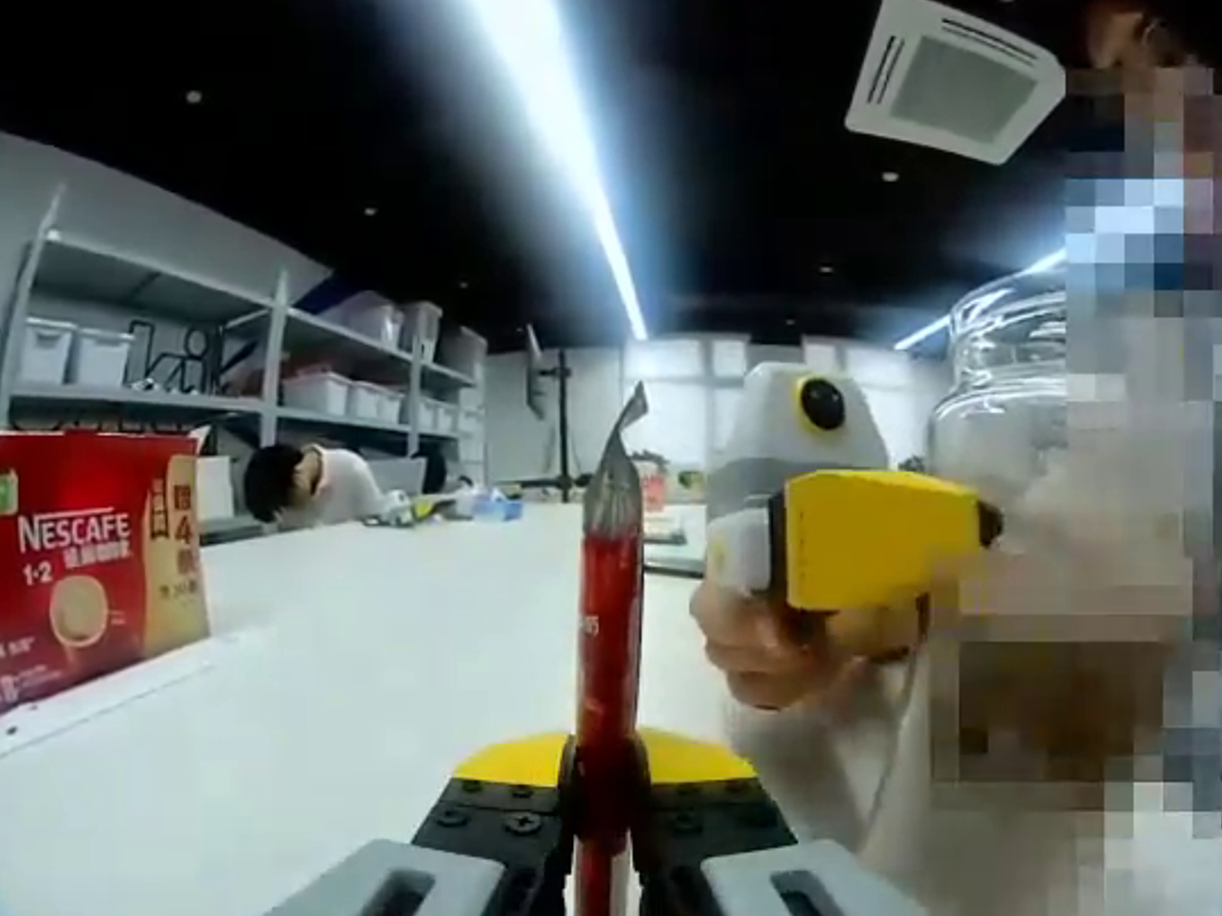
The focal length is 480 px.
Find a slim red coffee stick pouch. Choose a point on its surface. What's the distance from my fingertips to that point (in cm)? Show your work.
Where the fingertips would meet: at (608, 695), depth ≈ 12.4 cm
Slim red coffee stick pouch: at (613, 577), depth ≈ 8.9 cm
Ahead = object depth − fingertip depth = 8.9 − 12.4 = -3.5 cm
Right of the fingertips ≈ 0.2 cm
Down from the fingertips ≈ -3.8 cm
Total distance = √(ahead² + right² + down²) = √((-3.5)² + 0.2² + (-3.8)²) = 5.2 cm
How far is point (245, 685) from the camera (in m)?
0.22
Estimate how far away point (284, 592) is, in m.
0.44
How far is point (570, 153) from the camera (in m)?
1.91
